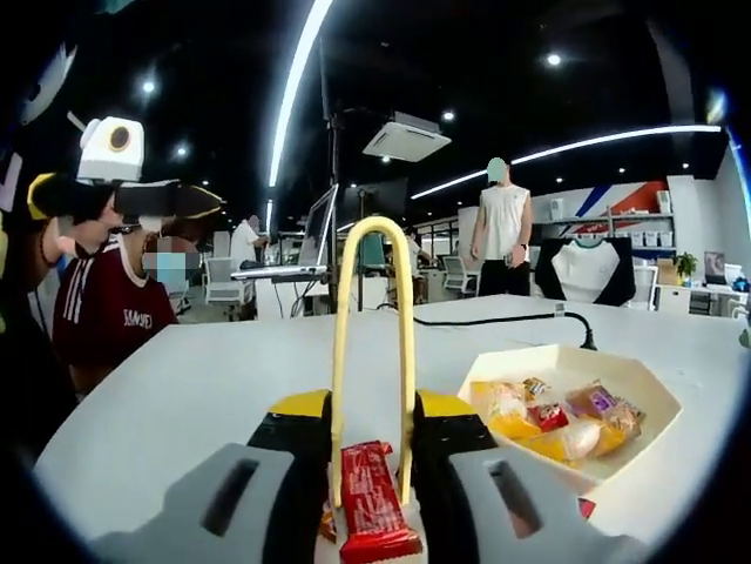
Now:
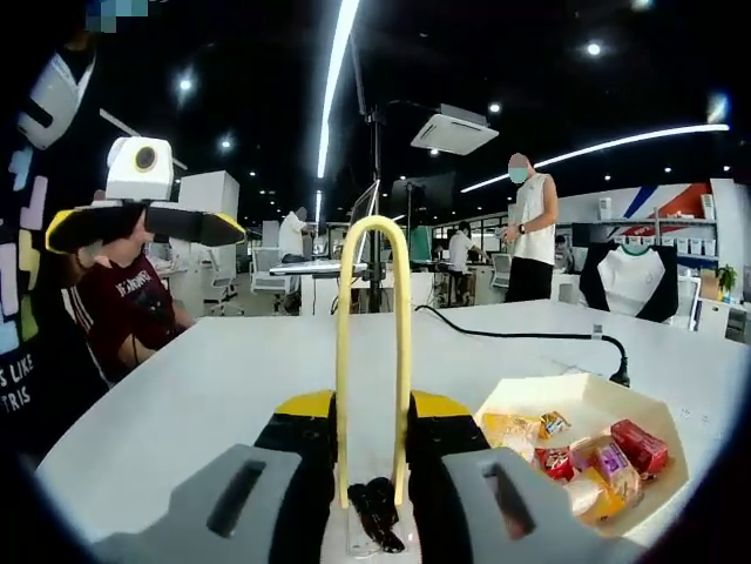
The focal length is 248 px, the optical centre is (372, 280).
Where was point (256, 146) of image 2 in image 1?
[211, 153]
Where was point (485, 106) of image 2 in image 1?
[438, 114]
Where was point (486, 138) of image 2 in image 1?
[438, 145]
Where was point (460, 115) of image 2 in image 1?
[414, 123]
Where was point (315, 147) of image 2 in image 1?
[269, 156]
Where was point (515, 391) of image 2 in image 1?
[495, 362]
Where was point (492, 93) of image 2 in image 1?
[446, 102]
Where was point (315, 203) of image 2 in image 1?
[266, 213]
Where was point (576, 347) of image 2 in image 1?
[540, 327]
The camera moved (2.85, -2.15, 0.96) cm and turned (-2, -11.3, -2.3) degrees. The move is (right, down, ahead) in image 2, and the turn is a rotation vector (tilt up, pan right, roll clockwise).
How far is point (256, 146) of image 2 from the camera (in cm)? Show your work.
In image 1: (211, 153)
Lens distortion: too large to triangulate
Depth ~ 348.7 cm
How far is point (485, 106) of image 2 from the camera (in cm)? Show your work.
In image 1: (438, 114)
Lens distortion: too large to triangulate
Depth ~ 235.0 cm
